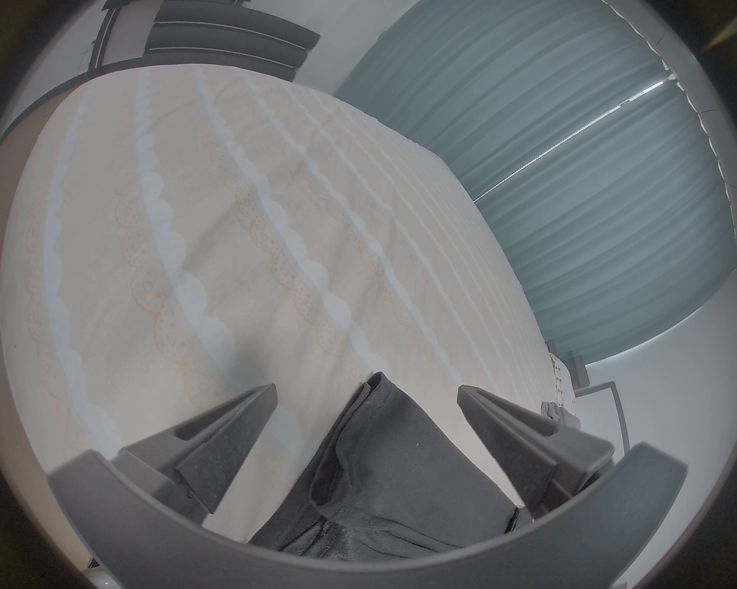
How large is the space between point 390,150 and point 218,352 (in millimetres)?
488

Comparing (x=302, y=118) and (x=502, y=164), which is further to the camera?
(x=502, y=164)

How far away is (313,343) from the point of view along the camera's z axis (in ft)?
0.40

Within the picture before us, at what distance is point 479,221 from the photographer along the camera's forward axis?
2.627 feet

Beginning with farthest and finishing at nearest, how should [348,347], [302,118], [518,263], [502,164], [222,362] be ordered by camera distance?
[518,263]
[502,164]
[302,118]
[348,347]
[222,362]

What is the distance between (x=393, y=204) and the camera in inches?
10.53

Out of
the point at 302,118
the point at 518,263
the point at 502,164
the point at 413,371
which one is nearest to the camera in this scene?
the point at 413,371

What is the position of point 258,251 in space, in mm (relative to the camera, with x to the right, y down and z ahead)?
(-72, -29, 120)

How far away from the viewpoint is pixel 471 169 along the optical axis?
115.0 cm

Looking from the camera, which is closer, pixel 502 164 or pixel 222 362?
pixel 222 362

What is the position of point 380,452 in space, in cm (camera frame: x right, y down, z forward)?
(0.7, 9.4, 9.9)

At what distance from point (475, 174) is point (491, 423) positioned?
157.1 cm

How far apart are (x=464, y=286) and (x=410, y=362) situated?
0.685 ft

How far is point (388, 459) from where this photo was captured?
0.329 ft

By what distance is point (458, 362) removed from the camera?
21.9 centimetres

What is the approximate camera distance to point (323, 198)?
0.584 feet

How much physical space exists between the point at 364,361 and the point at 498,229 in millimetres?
1511

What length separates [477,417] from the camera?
71 mm

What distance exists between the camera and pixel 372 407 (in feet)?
0.36

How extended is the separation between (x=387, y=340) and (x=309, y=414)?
8.4cm

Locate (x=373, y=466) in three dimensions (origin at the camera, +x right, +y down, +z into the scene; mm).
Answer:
(3, 99, 92)

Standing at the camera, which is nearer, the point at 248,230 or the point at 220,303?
the point at 220,303

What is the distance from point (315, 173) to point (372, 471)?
25.4 cm
